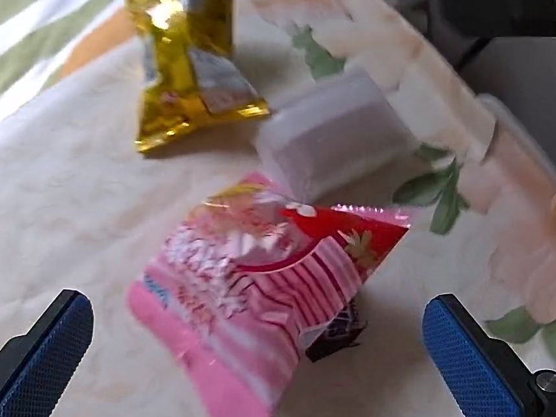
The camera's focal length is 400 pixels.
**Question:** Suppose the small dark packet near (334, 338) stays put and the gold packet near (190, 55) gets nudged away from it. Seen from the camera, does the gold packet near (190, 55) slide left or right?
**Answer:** Left

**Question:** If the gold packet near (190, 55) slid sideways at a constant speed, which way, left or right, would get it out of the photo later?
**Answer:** Right

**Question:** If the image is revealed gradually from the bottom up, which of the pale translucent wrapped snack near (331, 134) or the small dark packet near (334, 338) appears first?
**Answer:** The small dark packet

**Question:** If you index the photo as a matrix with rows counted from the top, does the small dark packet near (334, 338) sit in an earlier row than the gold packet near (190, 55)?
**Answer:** No

